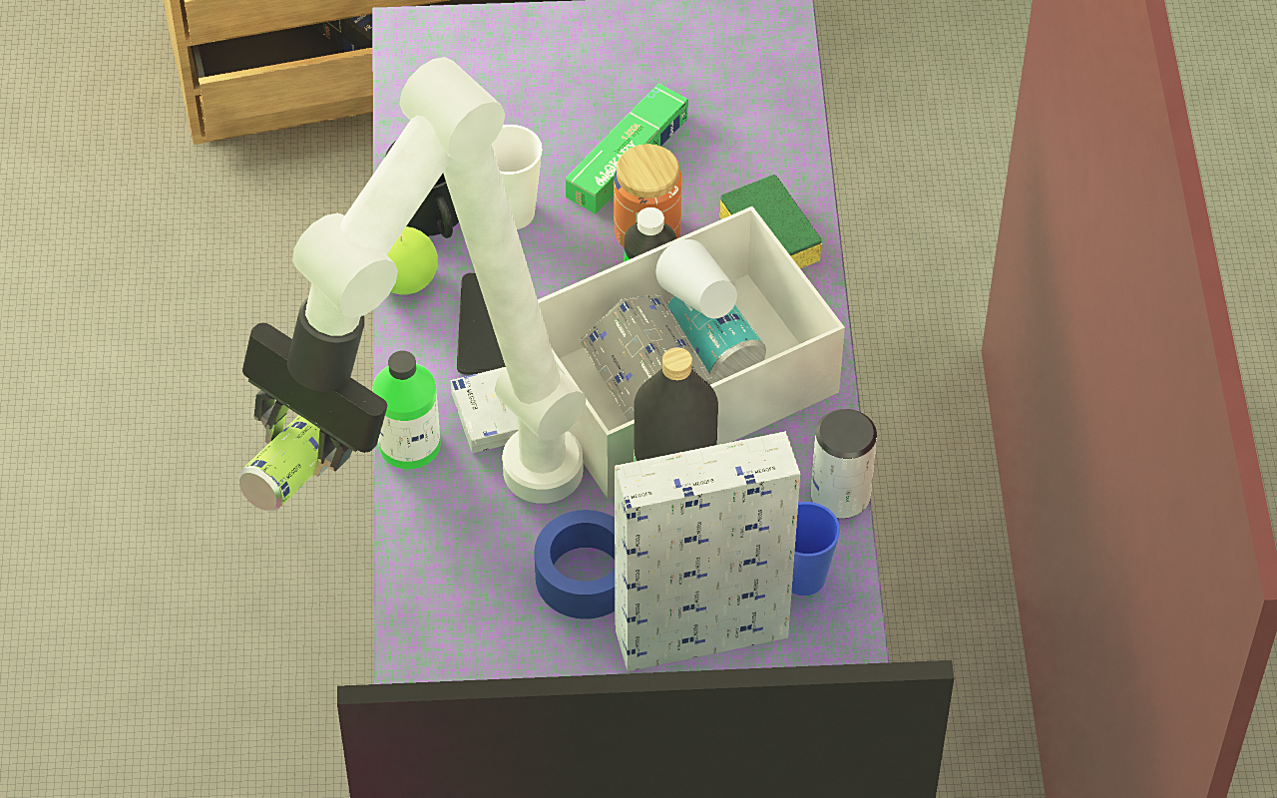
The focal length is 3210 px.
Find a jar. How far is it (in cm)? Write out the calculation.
Location: (646, 188)
Edge pixels: (615, 196), (680, 196)
Size in pixels = 680 - 615 = 65 px
True size ≈ 7.6 cm
Distance = focal length · true size / size in pixels = 3210 · 7.6 / 65 = 375.3 cm
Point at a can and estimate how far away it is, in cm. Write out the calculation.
Location: (843, 462)
Edge pixels: (813, 461), (873, 466)
Size in pixels = √((873 - 813)² + (466 - 461)²) = 60 px
True size ≈ 6.6 cm
Distance = focal length · true size / size in pixels = 3210 · 6.6 / 60 = 353.1 cm
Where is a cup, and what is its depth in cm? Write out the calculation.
Location: (519, 170)
Edge pixels: (510, 125), (534, 206)
Size in pixels = √((534 - 510)² + (206 - 125)²) = 84 px
True size ≈ 9.9 cm
Distance = focal length · true size / size in pixels = 3210 · 9.9 / 84 = 378.3 cm
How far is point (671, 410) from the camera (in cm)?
329.3
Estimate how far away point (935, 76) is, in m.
4.959
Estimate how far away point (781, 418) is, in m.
3.610
